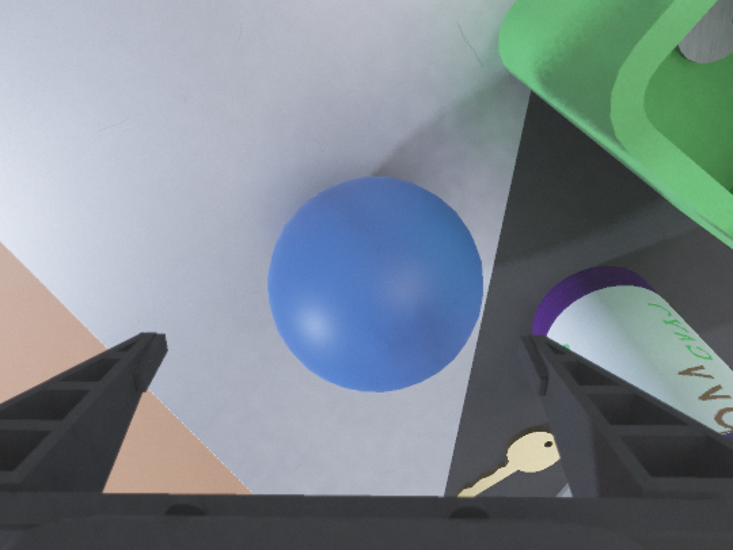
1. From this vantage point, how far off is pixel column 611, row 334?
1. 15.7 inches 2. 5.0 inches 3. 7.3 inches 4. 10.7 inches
3
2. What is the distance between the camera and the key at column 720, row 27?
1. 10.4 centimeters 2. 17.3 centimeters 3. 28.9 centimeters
2
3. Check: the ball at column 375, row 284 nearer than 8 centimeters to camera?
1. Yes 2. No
2
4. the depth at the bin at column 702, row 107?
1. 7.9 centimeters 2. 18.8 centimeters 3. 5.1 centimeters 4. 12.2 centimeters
2
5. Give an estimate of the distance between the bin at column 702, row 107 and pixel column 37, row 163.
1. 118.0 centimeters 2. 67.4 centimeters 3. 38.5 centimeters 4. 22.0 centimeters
4
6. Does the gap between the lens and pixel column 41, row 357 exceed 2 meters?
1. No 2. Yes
1
